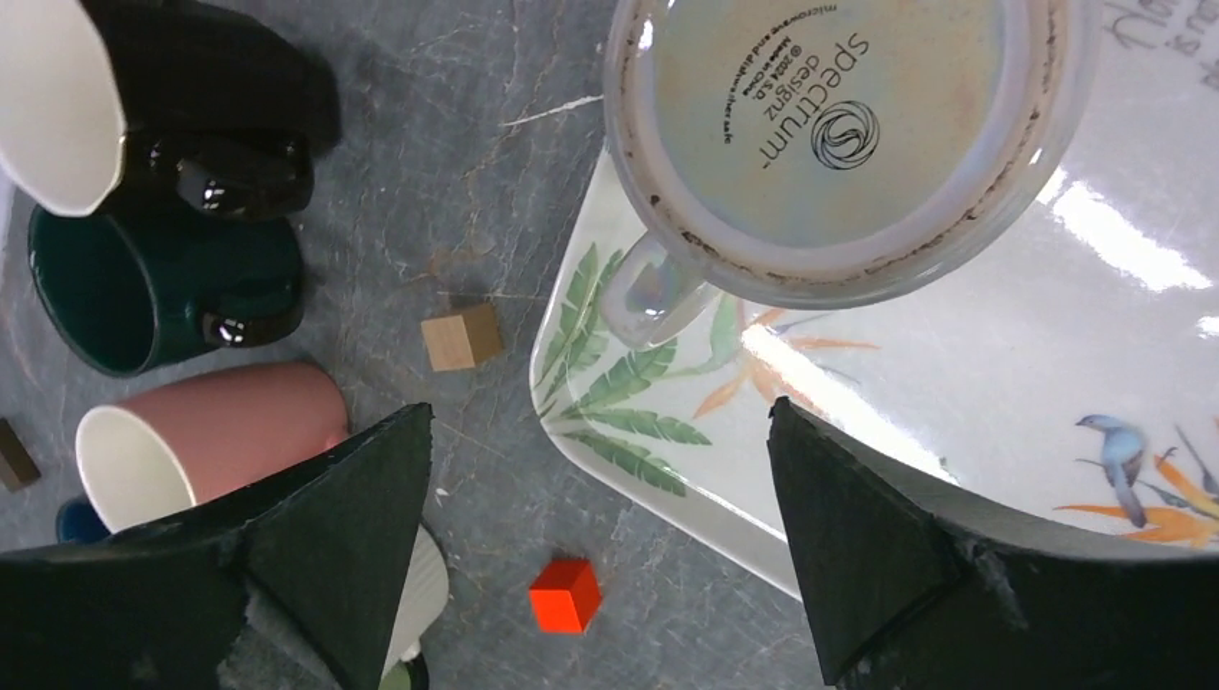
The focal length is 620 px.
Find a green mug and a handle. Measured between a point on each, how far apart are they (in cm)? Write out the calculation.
Green mug: pixel (167, 283), depth ≈ 26.9 cm
Handle: pixel (657, 293), depth ≈ 16.2 cm
Difference across the image ≈ 20.5 cm
Depth difference = 26.9 − 16.2 = 10.7 cm
Total distance = √(difference across the image² + depth difference²) = √(20.5² + 10.7²) = 23.1 cm
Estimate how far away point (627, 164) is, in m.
0.13
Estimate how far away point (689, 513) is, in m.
0.28
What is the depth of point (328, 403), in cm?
34.9
